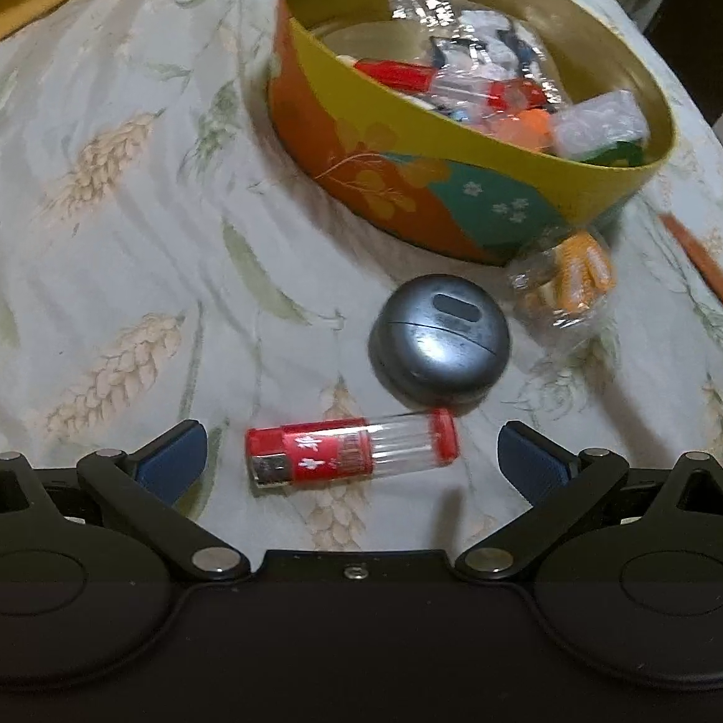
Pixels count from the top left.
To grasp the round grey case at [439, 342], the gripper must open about six centimetres.
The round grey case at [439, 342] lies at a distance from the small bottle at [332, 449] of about seven centimetres.
